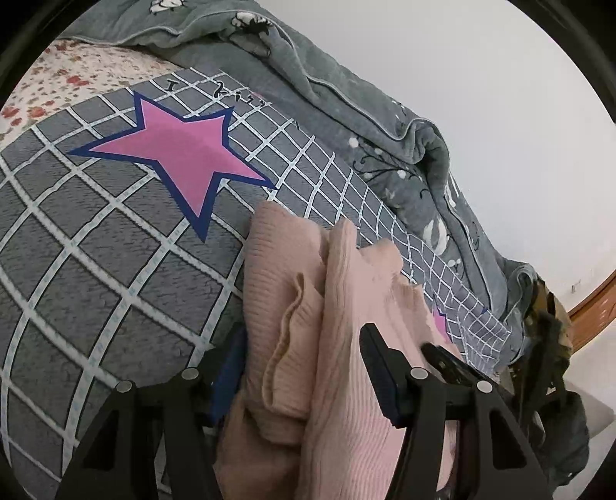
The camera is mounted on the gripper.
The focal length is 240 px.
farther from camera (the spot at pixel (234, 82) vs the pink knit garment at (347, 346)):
The spot at pixel (234, 82).
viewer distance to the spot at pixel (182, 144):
15.9 cm.
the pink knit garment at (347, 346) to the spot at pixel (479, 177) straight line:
91.6 cm.
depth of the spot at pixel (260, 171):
22.0 cm.
